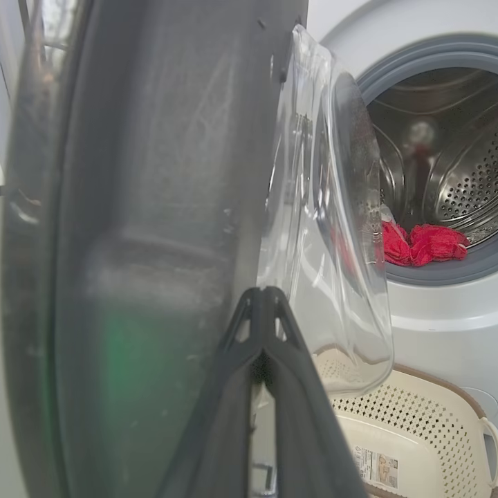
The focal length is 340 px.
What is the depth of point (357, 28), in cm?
38.2
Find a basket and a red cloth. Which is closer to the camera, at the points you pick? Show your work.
Basket: pixel (417, 424), depth ≈ 59.0 cm
Red cloth: pixel (438, 244), depth ≈ 51.7 cm
Depths: 51.7 < 59.0
Closer to the camera: red cloth
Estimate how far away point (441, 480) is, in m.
0.531
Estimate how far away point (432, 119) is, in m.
0.700
